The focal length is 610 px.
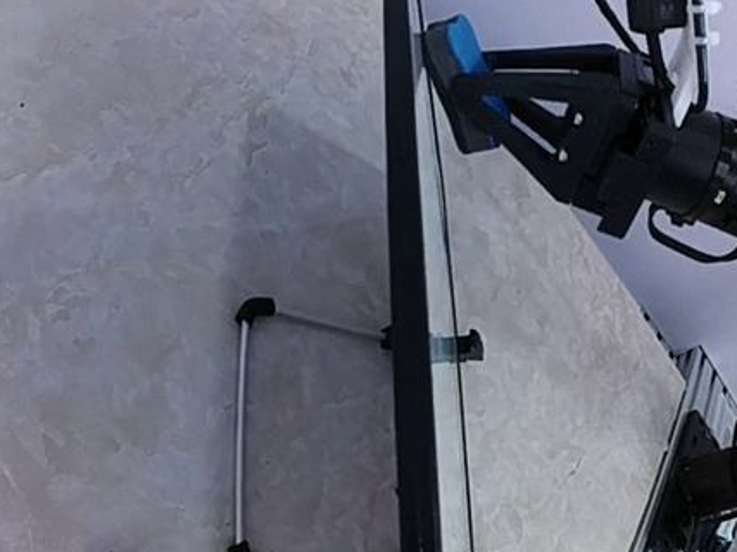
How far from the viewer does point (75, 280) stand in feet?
0.972

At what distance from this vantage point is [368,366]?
1.262ft

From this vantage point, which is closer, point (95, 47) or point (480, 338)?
point (95, 47)

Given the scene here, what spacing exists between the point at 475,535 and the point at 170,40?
40.1 centimetres

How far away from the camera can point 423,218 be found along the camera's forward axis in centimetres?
10.6

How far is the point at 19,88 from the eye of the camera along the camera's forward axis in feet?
1.041

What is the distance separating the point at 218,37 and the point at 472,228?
10.19 inches

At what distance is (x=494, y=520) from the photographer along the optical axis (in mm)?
387

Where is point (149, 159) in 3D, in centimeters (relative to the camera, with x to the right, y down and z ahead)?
(-13.5, -7.1, 35.3)

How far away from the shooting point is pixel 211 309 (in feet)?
1.106

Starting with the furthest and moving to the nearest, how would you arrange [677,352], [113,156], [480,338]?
[677,352]
[480,338]
[113,156]

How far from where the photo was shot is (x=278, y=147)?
0.419 metres

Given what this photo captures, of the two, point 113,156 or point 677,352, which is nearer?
point 113,156

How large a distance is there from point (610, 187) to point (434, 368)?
0.205 metres

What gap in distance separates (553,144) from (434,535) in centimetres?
23.8

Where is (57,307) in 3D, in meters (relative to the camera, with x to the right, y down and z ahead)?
(-0.159, 0.015, 0.285)

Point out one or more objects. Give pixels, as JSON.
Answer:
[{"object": "wire stand", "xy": [240, 445]}]

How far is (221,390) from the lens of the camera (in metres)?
0.320
